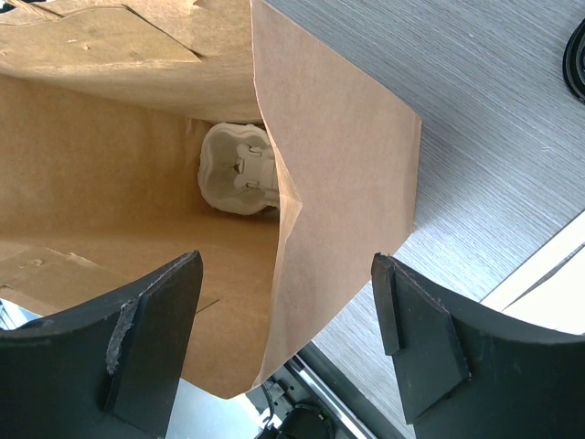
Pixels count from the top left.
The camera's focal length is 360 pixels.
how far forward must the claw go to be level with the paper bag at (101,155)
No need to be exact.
18 centimeters
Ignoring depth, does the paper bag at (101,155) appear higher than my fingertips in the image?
yes
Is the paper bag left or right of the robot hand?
left
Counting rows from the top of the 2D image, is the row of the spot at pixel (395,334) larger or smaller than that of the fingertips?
larger
